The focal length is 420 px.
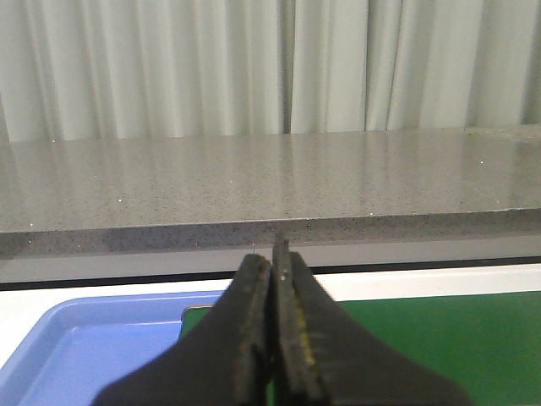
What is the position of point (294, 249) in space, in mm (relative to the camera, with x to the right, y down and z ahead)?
(34, 92, 608)

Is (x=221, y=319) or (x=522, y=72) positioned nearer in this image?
(x=221, y=319)

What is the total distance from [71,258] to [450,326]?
48.9 centimetres

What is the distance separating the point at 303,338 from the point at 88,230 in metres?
0.565

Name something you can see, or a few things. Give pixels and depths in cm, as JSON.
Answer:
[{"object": "blue tray", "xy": [84, 337], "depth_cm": 49.2}, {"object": "belt", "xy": [473, 337], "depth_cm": 39.1}]

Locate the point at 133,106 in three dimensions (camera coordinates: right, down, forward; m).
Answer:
(-0.373, -0.217, 1.133)

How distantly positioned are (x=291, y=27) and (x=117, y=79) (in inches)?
18.67

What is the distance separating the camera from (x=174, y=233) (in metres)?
0.584

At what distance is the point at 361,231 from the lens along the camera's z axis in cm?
60.0

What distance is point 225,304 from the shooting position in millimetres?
84

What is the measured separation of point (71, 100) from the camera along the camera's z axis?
1.085m

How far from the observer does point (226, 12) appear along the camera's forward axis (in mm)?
1052

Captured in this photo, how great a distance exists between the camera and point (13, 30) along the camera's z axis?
1.026 meters

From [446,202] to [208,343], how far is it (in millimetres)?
634

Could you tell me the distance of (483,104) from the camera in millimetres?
1242

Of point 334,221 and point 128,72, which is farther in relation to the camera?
point 128,72

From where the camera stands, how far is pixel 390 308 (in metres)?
0.431
